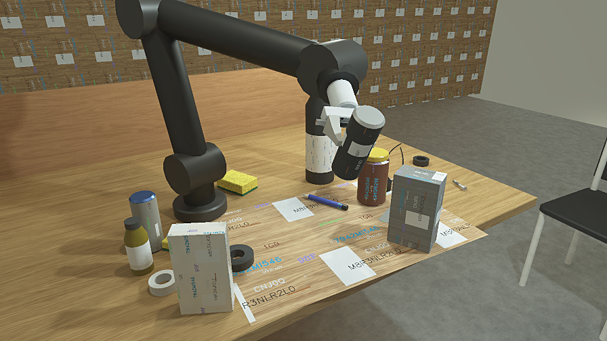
Seen from the camera, the jar near [374, 178] lies at a depth of 38.5 in.
Between the marker near [327, 201] and the can near [358, 142], the greater distance from the camera belongs to the marker.
Relative to the camera, the box near [202, 266] sits at a depth of 24.9 in.
The distance from the camera to the point at [452, 183] is 44.8 in.
How much farther the point at [235, 187] is than the point at [397, 238] from the camera: 8.6 in.
Checking the point at [315, 160] against the point at [341, 95], the one with less depth is the point at [341, 95].
From the lens, the point at [326, 176] is about 44.5 in away.
